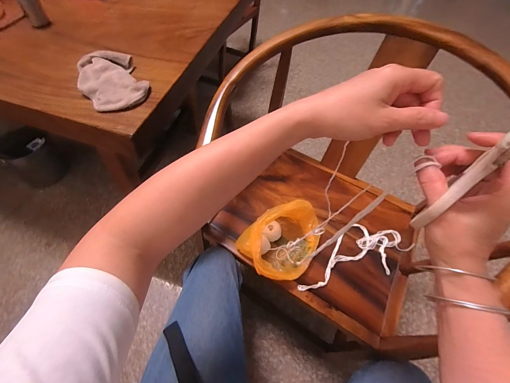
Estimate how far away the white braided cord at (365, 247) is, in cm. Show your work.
Endpoints: (297, 288), (414, 243)
Actual size ≈ 32.2 cm
Size in the image = √((414 − 297)² + (288 − 243)²) = 125 px
Focal length ≈ 250 px
Distance = focal length × actual size ÷ size in the image = 250 × 32.2 ÷ 125 = 64.4 cm
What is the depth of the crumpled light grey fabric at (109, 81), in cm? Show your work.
Endpoints: (77, 82), (149, 82)
Actual size ≈ 15.0 cm
Size in the image = 149 − 77 = 72 px
Distance = focal length × actual size ÷ size in the image = 250 × 15.0 ÷ 72 = 52.1 cm
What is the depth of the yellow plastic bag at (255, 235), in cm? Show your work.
Endpoints: (254, 268), (315, 215)
Actual size ≈ 19.9 cm
Size in the image = √((315 − 254)² + (268 − 215)²) = 81 px
Distance = focal length × actual size ÷ size in the image = 250 × 19.9 ÷ 81 = 61.4 cm
